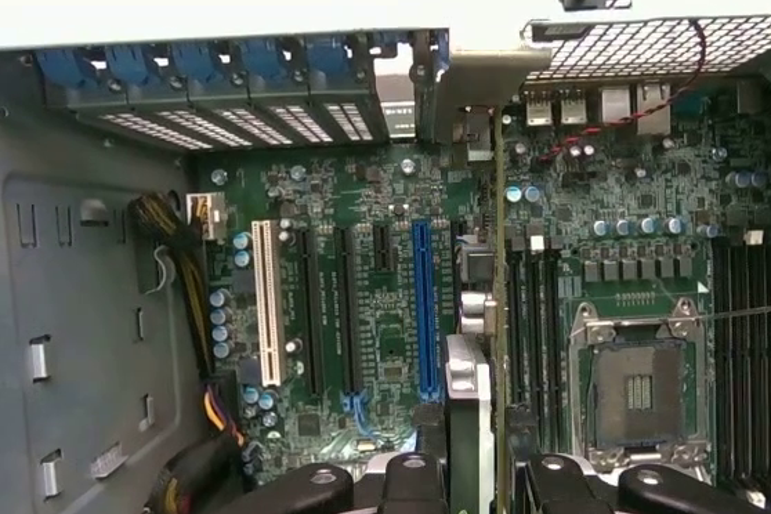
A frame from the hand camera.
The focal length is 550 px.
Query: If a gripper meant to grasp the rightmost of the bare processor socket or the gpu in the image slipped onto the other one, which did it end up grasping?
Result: the gpu
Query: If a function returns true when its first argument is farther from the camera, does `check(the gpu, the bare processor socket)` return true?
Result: no
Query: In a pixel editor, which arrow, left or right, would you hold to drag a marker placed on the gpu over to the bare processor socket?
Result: right
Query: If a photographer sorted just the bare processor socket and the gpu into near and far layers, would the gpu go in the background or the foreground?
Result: the foreground
